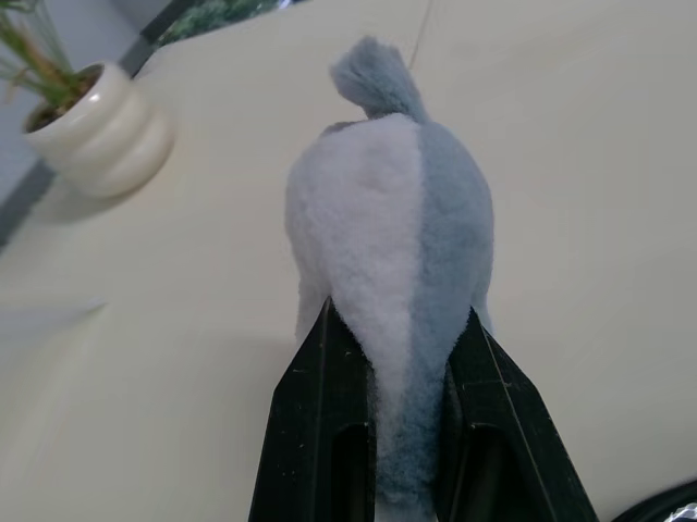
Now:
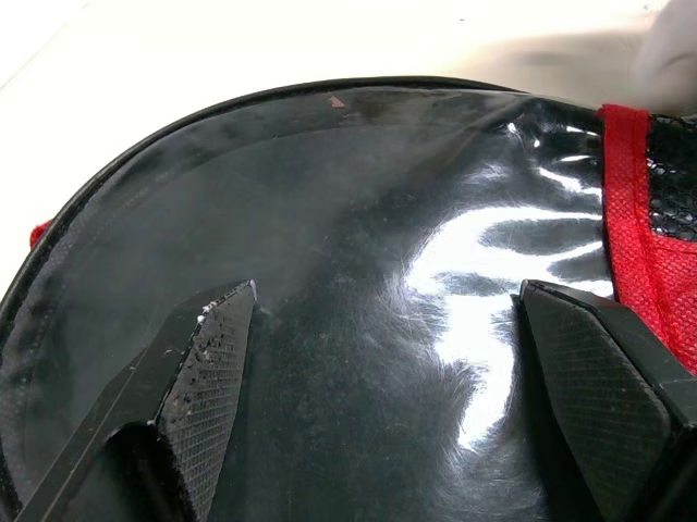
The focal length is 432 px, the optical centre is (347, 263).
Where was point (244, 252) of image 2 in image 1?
out of view
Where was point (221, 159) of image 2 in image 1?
out of view
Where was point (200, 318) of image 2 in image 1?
moved
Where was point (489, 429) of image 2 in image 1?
out of view
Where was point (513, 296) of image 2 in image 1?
out of view
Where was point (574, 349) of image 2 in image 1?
on the gripper
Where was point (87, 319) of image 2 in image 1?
out of view
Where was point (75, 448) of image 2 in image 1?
on the gripper
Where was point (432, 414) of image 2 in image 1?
out of view
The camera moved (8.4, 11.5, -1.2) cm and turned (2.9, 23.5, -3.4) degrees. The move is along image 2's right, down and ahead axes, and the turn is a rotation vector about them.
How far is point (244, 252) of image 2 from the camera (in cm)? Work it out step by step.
Match in image 1: out of view, so can't triangulate
Depth ≈ 12.0 cm
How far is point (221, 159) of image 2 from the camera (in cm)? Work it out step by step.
Match in image 1: out of view, so can't triangulate
Depth ≈ 14.1 cm
